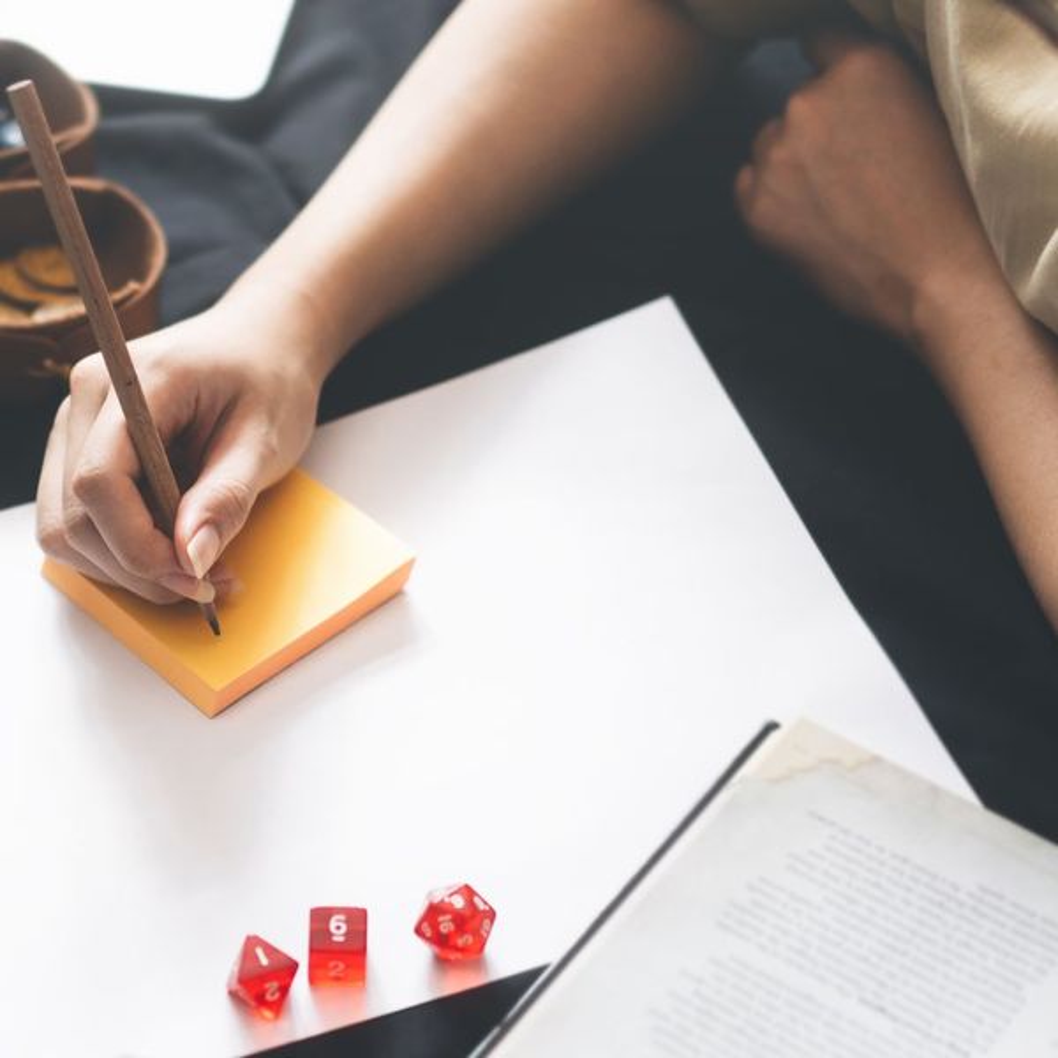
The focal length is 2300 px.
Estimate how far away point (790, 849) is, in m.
0.570
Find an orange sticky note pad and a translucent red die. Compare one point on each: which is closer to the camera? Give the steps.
Orange sticky note pad: at (274, 602), depth ≈ 64.0 cm
Translucent red die: at (455, 923), depth ≈ 57.5 cm
Depths: 57.5 < 64.0
Closer to the camera: translucent red die
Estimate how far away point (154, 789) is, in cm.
61.0
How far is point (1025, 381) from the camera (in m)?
0.666
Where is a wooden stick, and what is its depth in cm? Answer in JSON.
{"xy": [97, 309], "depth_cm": 57.3}
